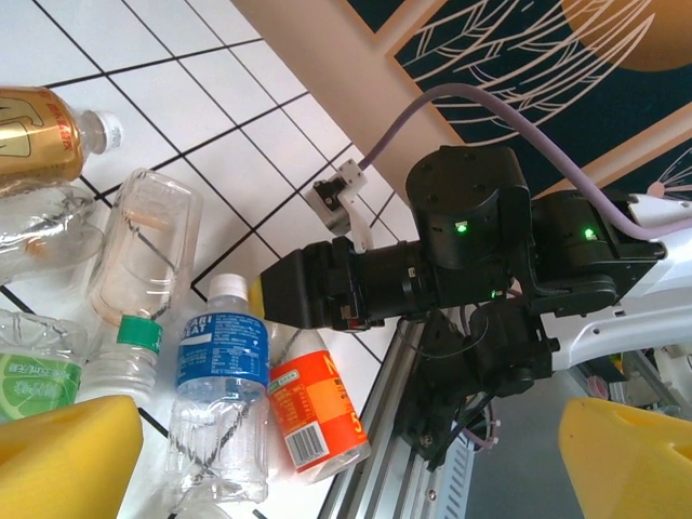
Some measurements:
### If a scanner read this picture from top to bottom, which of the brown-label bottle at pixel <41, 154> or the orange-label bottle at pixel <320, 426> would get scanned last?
the orange-label bottle

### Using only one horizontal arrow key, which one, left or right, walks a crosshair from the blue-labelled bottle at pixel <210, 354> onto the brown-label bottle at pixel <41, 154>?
left

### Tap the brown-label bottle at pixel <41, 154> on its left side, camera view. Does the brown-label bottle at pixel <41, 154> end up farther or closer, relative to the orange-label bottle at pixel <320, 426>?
closer

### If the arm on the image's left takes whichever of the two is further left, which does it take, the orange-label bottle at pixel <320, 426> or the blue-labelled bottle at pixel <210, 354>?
the blue-labelled bottle

